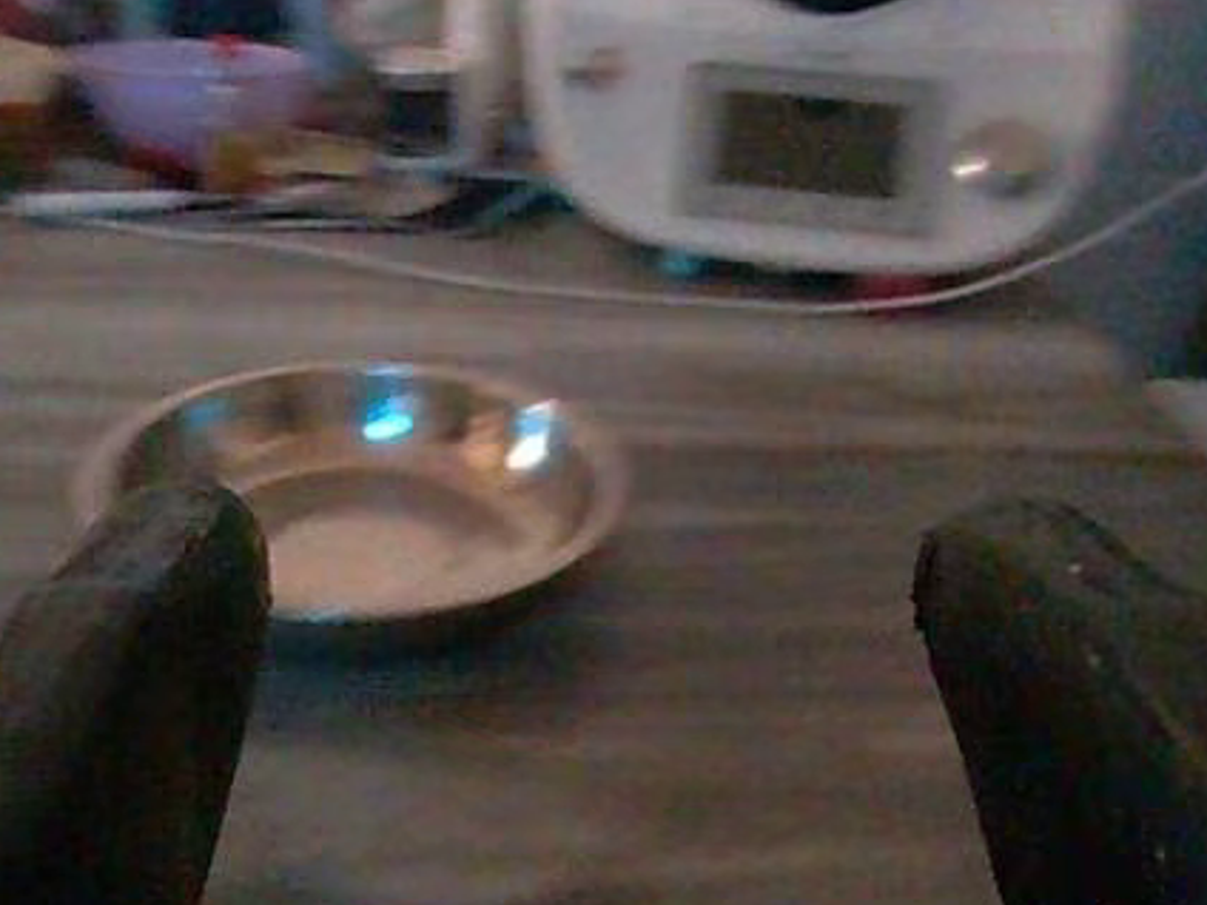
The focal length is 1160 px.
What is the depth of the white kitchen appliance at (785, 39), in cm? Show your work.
Real span: about 28.6 cm
Opposite edges: (528, 39), (1131, 39)
Span in pixels = 1131 - 528 = 603 px
Distance from the camera = focal length * real span / span in pixels = 1160 * 28.6 / 603 = 55.0 cm
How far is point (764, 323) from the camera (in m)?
0.52
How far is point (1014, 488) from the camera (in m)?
0.39
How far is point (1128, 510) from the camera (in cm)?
37.8
